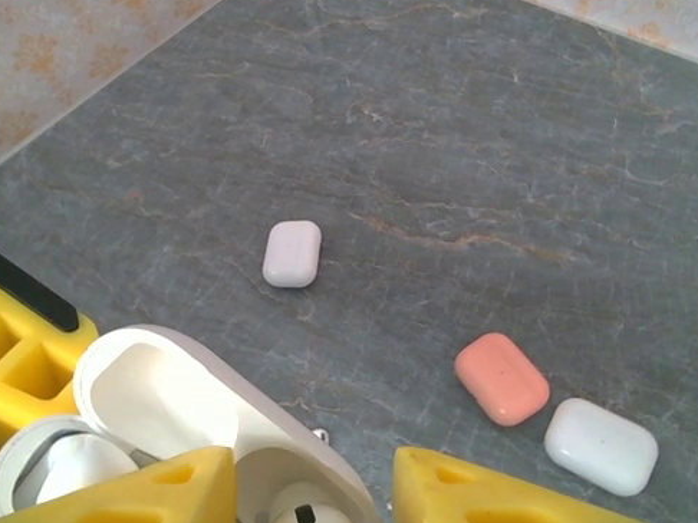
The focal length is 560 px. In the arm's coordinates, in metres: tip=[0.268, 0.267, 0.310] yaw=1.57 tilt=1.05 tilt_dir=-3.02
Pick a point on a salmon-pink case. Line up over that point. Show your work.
Salmon-pink case: at (500, 378)
Going straight down, the gripper lands at: (314, 472)
Gap right in the picture: about 0.069 m
Gap up in the picture: about 0.117 m
Picture right, in the arm's axes = (cos(yaw), sin(yaw)) = (cos(1.57), sin(1.57)) = (0.001, 1.000)
Picture up, in the arm's axes = (-sin(yaw), cos(yaw)) = (-1.000, 0.001)
Move = gap right * picture right + gap up * picture up = 0.069 * (0.001, 1.000) + 0.117 * (-1.000, 0.001) = (-0.117, 0.069) m
New position = tip + move = (0.268, 0.267) + (-0.117, 0.069) = (0.151, 0.336) m
Distance to move = sqrt((-0.117)^2 + 0.069^2) = 0.136 m
Lined up already (within 0.02 m)? 0.136 >= 0.02, so no
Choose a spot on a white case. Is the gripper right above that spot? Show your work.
White case: at (601, 446)
Going straight down, the gripper lands at: (314, 472)
Gap right in the picture: about 0.119 m
Gap up in the picture: about 0.071 m
Picture right, in the arm's axes = (cos(yaw), sin(yaw)) = (cos(1.57), sin(1.57)) = (0.001, 1.000)
Picture up, in the arm's axes = (-sin(yaw), cos(yaw)) = (-1.000, 0.001)
Move = gap right * picture right + gap up * picture up = 0.119 * (0.001, 1.000) + 0.071 * (-1.000, 0.001) = (-0.071, 0.119) m
New position = tip + move = (0.268, 0.267) + (-0.071, 0.119) = (0.197, 0.386) m
Distance to move = sqrt((-0.071)^2 + 0.119^2) = 0.139 m
Lined up (within 0.02 m)? 0.139 >= 0.02, so no
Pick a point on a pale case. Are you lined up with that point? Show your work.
Pale case: at (293, 252)
Going straight down, the gripper lands at: (314, 472)
Gap right in the picture: about -0.072 m
Gap up in the picture: about 0.235 m
Picture right, in the arm's axes = (cos(yaw), sin(yaw)) = (cos(1.57), sin(1.57)) = (0.001, 1.000)
Picture up, in the arm's axes = (-sin(yaw), cos(yaw)) = (-1.000, 0.001)
Move = gap right * picture right + gap up * picture up = -0.072 * (0.001, 1.000) + 0.235 * (-1.000, 0.001) = (-0.235, -0.072) m
New position = tip + move = (0.268, 0.267) + (-0.235, -0.072) = (0.033, 0.195) m
Distance to move = sqrt((-0.235)^2 + (-0.072)^2) = 0.246 m
Lined up (within 0.02 m)? 0.246 >= 0.02, so no
